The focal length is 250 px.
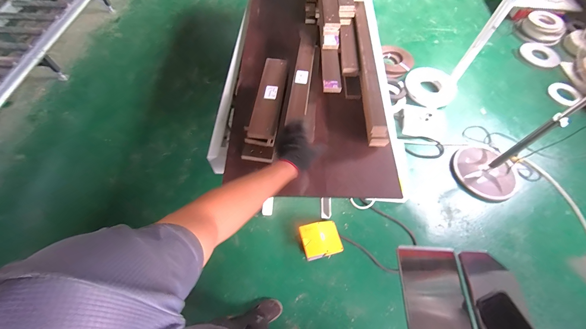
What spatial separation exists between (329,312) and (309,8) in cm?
155.6

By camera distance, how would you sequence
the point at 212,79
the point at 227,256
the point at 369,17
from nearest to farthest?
the point at 369,17 → the point at 227,256 → the point at 212,79

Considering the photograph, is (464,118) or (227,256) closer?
(227,256)

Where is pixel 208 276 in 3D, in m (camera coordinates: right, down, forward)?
(-0.455, 0.606, 1.373)

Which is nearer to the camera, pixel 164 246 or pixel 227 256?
pixel 164 246

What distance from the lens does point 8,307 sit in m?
0.133

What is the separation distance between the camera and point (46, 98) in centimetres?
192.1

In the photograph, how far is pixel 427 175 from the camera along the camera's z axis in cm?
178.6

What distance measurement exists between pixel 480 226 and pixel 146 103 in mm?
2478

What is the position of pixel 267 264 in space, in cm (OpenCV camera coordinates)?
(-14.2, 56.5, 143.8)

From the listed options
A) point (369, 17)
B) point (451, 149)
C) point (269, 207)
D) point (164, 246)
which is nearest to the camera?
point (164, 246)

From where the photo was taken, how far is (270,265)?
1434 mm

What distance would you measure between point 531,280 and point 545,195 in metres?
0.621

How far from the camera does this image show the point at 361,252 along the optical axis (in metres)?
1.508

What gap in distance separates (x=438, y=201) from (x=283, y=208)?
1.032 metres

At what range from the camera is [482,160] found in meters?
1.752

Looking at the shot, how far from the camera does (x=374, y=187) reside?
853 mm

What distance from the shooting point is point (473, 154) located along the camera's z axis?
179.6 cm

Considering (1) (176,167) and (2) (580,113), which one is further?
(2) (580,113)

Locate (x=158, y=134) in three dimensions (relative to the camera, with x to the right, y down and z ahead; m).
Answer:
(-0.952, -0.215, 1.799)

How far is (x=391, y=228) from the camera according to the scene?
1.545 m

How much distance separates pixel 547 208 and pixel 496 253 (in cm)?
51.5

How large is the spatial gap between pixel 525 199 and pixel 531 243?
297 mm
